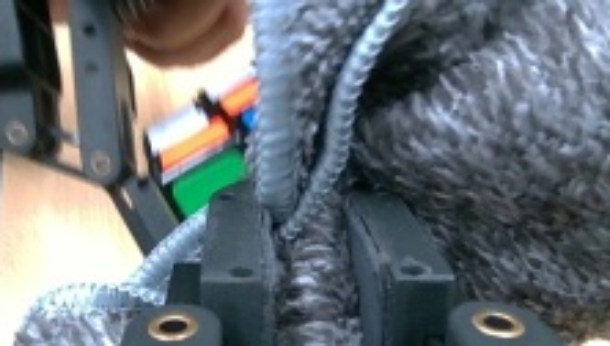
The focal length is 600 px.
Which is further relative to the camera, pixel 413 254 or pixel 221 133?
pixel 221 133

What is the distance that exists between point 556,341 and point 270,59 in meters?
0.049

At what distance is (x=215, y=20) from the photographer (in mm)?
195

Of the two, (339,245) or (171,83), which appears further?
(171,83)

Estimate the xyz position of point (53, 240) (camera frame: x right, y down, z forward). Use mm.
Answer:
(-115, 31, 261)

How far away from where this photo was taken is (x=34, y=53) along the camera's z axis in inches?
5.58

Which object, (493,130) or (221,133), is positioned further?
(221,133)

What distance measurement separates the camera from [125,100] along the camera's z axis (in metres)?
0.147

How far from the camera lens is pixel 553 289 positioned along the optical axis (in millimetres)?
101

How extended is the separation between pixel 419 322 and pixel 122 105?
0.311 ft

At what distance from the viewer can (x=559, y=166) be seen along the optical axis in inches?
4.13

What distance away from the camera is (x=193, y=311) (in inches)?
2.76

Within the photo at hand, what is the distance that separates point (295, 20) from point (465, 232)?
4.5cm

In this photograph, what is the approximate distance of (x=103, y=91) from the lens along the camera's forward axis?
0.454 feet

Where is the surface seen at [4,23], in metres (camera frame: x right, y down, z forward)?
(-0.070, -0.035, 0.134)

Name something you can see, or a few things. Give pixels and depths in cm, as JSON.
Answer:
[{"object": "cube", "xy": [204, 146], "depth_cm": 12.8}]

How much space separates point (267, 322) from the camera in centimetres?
7.8

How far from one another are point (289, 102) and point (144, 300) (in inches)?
1.51
